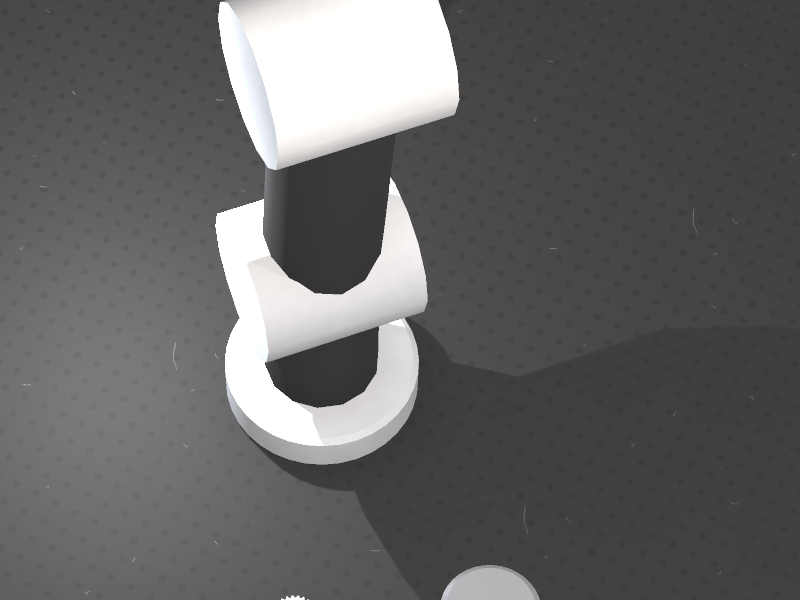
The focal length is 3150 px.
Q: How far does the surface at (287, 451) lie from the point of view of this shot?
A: 221cm
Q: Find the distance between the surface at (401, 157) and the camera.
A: 236cm
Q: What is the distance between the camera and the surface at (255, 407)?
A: 221cm
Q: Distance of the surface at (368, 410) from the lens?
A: 221cm
